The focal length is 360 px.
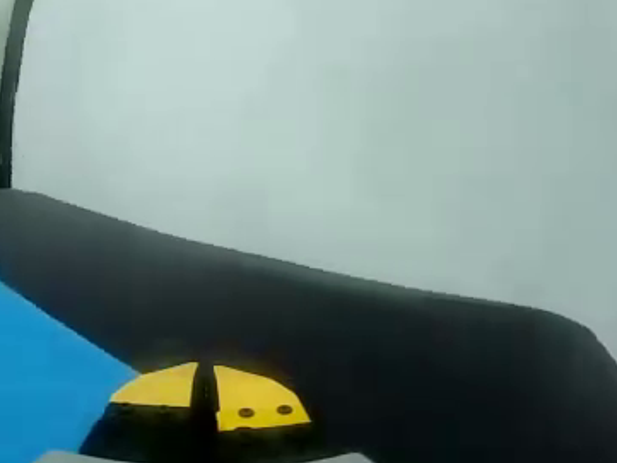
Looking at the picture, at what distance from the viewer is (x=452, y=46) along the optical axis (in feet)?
1.15

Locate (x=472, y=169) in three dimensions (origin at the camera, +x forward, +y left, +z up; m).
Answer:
(0.367, -0.185, 0.062)

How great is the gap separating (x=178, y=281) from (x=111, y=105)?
1.422 feet

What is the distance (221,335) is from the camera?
231 millimetres

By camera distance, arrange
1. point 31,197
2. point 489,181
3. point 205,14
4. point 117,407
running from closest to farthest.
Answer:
1. point 117,407
2. point 489,181
3. point 205,14
4. point 31,197

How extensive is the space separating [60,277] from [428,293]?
375mm

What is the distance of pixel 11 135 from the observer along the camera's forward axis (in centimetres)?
72.1

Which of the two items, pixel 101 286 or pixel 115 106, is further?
pixel 115 106

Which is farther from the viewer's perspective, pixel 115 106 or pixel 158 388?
pixel 115 106

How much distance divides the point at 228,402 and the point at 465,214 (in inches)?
13.99

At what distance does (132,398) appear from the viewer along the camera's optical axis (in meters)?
0.08

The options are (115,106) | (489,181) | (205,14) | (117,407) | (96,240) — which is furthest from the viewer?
(115,106)

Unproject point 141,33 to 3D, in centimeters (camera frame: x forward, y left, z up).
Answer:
(51.2, 27.6, 35.0)

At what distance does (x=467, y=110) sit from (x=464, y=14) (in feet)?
0.37

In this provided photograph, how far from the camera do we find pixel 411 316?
0.31 metres

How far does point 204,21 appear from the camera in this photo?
18.23 inches

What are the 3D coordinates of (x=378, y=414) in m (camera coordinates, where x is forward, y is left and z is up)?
(0.168, -0.041, -0.093)

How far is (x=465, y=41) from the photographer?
0.34 metres

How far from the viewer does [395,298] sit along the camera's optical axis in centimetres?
36.1

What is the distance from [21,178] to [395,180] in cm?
90.6

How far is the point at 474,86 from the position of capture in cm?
35.1

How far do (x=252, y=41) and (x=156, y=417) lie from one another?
0.48 meters

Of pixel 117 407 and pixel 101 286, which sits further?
pixel 101 286
